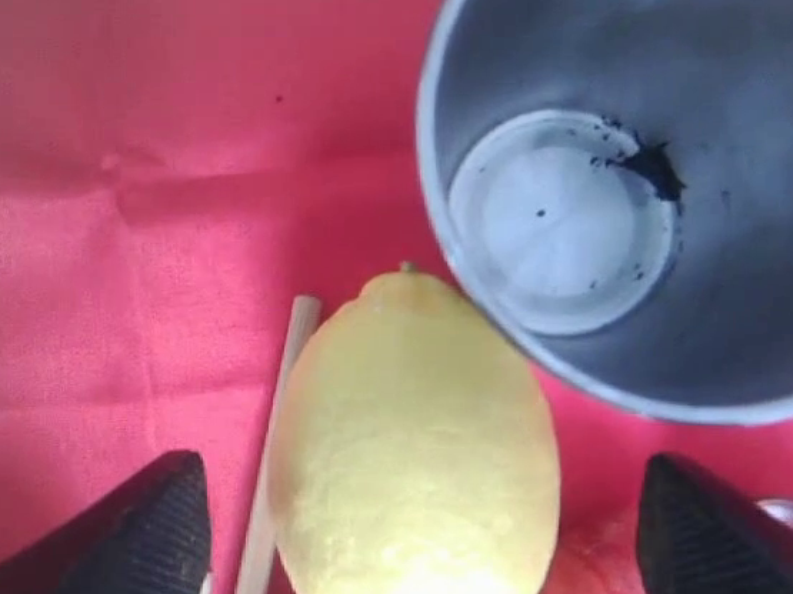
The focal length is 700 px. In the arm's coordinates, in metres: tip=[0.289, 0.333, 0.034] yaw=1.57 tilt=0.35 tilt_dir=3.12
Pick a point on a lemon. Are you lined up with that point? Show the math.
Lemon: at (416, 476)
Spot straight below the gripper: (430, 503)
Offset right in the picture ≈ -0.002 m
Offset up in the picture ≈ 0.006 m
Picture right, in the arm's axes = (cos(yaw), sin(yaw)) = (cos(1.57), sin(1.57)) = (0.001, 1.000)
Picture up, in the arm's axes = (-sin(yaw), cos(yaw)) = (-1.000, 0.001)
Move = offset right × picture right + offset up × picture up = -0.002 × (0.001, 1.000) + 0.006 × (-1.000, 0.001) = (-0.006, -0.002) m
Target = tip + move = (0.289, 0.333) + (-0.006, -0.002) = (0.283, 0.331) m
Length of the move = √((-0.006)² + (-0.002)²) = 0.006 m
Lined up (within 0.02 m)? 0.006 < 0.02, so yes
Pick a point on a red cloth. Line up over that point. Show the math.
Red cloth: at (190, 159)
Spot straight below the gripper: (430, 503)
Offset right in the picture ≈ -0.055 m
Offset up in the picture ≈ 0.066 m
Picture right, in the arm's axes = (cos(yaw), sin(yaw)) = (cos(1.57), sin(1.57)) = (0.001, 1.000)
Picture up, in the arm's axes = (-sin(yaw), cos(yaw)) = (-1.000, 0.001)
Move = offset right × picture right + offset up × picture up = -0.055 × (0.001, 1.000) + 0.066 × (-1.000, 0.001) = (-0.066, -0.055) m
Target = tip + move = (0.289, 0.333) + (-0.066, -0.055) = (0.223, 0.278) m
Length of the move = √((-0.066)² + (-0.055)²) = 0.086 m
Already lined up (within 0.02 m)? 0.086 ≥ 0.02, so no
